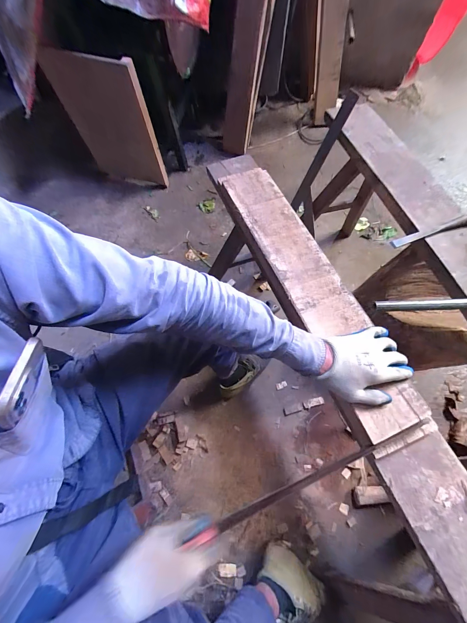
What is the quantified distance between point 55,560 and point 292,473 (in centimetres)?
63.3

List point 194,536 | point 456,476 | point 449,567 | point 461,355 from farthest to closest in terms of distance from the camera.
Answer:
point 461,355
point 456,476
point 449,567
point 194,536

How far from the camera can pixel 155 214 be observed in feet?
4.10

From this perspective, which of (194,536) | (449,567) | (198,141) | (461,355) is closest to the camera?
(194,536)

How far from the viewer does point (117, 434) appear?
1.612ft

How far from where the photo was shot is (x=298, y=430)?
86.2 cm

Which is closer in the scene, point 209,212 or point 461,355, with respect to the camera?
point 461,355

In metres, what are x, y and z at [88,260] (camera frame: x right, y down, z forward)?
(-0.148, -0.052, 0.265)

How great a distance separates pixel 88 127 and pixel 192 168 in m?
0.49

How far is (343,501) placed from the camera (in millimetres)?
788

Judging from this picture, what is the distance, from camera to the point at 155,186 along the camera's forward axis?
4.478 ft

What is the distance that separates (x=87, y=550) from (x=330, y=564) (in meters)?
0.70

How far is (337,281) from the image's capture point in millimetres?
525

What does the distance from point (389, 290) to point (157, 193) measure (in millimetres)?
1175

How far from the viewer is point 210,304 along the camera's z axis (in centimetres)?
34.7

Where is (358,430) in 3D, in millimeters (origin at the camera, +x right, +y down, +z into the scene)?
(202, 192, 416)

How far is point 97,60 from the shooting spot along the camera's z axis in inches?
34.61

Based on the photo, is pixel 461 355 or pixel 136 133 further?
pixel 136 133

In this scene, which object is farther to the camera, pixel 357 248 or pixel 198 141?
pixel 198 141

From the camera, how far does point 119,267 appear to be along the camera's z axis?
0.30m

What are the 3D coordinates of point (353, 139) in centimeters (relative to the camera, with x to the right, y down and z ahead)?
(36.7, -52.3, 79.2)

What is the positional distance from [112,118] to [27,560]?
1.36 m

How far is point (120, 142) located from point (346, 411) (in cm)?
136.7
